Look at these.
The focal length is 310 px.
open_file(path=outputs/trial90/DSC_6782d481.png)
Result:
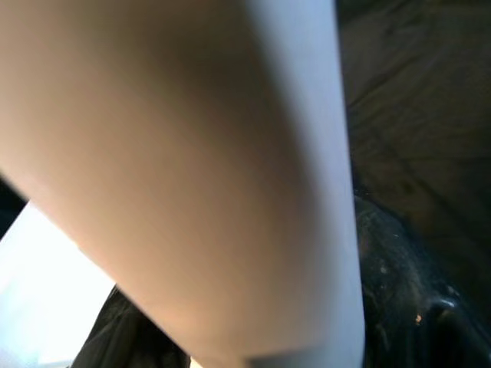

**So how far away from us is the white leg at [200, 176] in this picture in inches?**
1.9 inches

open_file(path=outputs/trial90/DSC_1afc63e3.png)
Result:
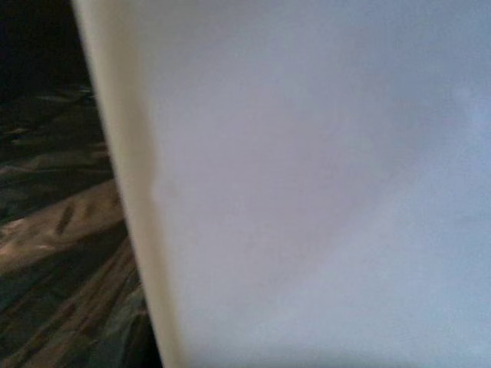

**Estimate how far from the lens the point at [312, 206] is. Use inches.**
3.4 inches

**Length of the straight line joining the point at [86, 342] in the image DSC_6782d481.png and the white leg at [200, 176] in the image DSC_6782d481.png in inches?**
2.1 inches

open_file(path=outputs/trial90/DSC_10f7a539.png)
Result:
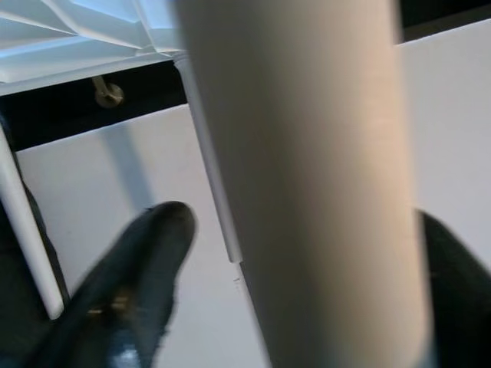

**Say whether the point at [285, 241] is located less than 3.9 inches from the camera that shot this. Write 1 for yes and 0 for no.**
1

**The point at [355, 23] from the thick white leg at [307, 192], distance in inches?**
1.1 inches

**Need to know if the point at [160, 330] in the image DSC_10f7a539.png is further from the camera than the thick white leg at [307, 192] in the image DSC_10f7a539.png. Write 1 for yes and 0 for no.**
1

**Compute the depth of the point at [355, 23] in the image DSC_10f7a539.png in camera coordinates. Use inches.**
1.9 inches

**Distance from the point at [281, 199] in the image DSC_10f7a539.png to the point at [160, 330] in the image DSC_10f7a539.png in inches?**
2.0 inches

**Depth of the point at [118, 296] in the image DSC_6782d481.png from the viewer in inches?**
2.5 inches

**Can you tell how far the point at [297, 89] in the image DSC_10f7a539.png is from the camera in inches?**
1.8 inches

